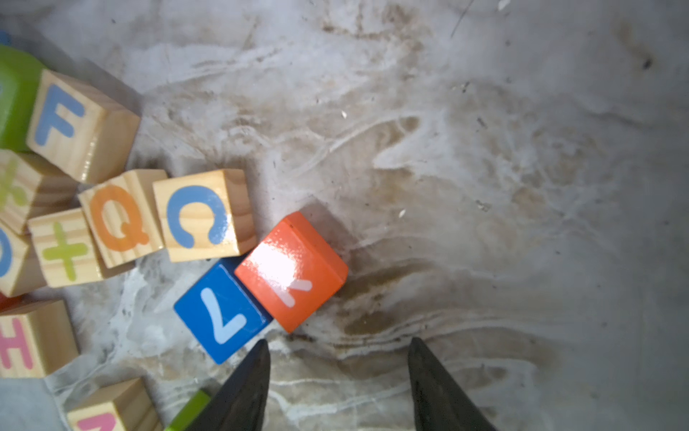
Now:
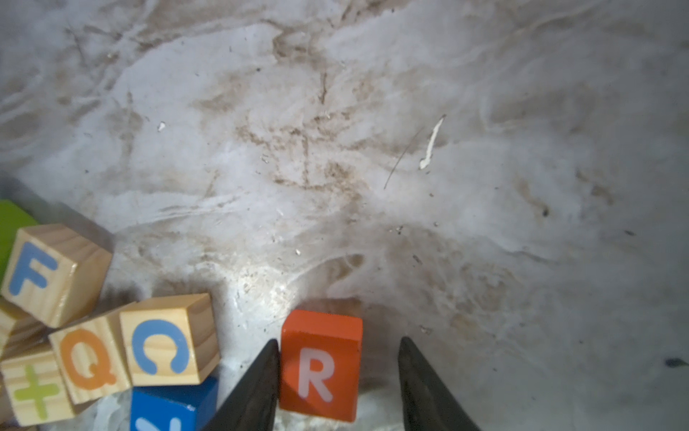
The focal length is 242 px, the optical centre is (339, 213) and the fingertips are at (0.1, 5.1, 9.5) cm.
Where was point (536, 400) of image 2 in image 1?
[601, 288]
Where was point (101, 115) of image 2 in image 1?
out of view
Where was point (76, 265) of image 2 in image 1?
[104, 112]
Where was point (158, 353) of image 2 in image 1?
[195, 223]
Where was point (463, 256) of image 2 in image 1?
[537, 119]
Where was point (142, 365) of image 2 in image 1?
[178, 238]
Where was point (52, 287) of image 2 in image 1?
[80, 136]
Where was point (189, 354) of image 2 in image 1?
[227, 222]
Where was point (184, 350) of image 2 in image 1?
[222, 218]
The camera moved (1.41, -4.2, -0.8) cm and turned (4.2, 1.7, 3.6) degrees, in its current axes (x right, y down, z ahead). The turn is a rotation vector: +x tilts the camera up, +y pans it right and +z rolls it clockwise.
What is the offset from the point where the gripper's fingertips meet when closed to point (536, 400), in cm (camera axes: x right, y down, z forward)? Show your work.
Match in image 1: (601, 288)
Lens distortion: small
Without the rotation = (601, 288) rotated by (-4.2, -1.7, -3.6) degrees = (596, 289)
Parallax in y = 289 − 400 = -111 px
Pixels from centre = 289 − 213 = 76 px
Depth = (focal length × move down − pixels from centre × move ahead) ÷ parallax = (242 × (-4.2) − 76 × (-0.8)) ÷ (-111) = (-1016.4 − (-60.8)) ÷ (-111) = -955.6 ÷ (-111) = 8.6 cm
Right of the camera ≈ 7.1 cm
Down from the camera ≈ 6.2 cm
Offset = (right, down, depth) − fingertips = (7.1, 6.2, 8.6) − (0.1, 5.1, 9.5) = (7.0, 1.1, -0.9) cm
Between the fingers? no
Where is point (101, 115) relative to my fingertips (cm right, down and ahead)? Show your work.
Match in image 1: out of view, so can't triangulate
Depth ≈ 10.5 cm
Right of the camera ≈ -10.4 cm
Down from the camera ≈ -4.0 cm
Offset = (right, down, depth) − fingertips = (-10.4, -4.0, 10.5) − (0.1, 5.1, 9.5) = (-10.5, -9.1, 1.0) cm
Between the fingers? no
